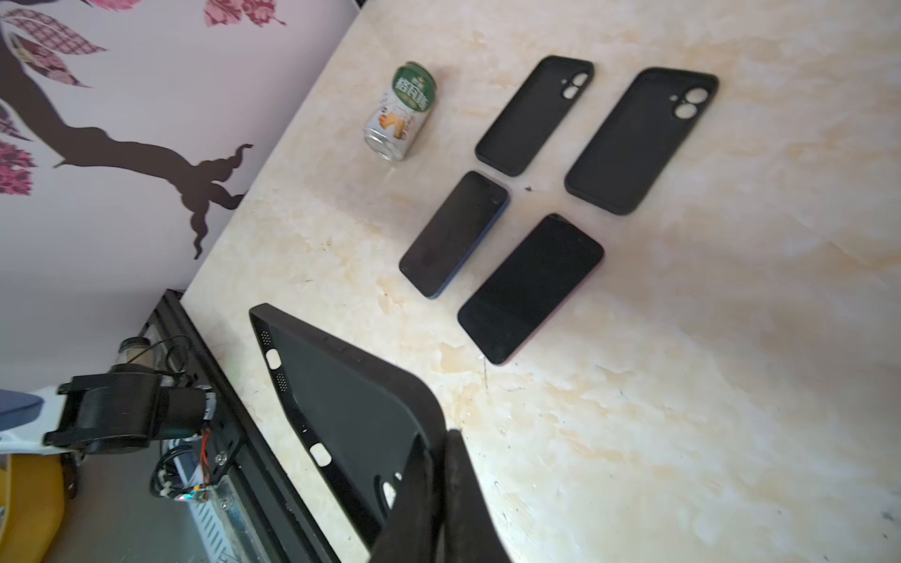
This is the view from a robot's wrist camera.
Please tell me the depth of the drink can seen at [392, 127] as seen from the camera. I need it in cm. 41.1
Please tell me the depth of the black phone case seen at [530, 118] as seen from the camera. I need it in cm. 37.9
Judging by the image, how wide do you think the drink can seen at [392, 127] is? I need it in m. 0.062
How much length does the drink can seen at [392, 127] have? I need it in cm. 12.2
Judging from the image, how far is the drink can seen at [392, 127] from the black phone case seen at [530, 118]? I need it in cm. 17.3
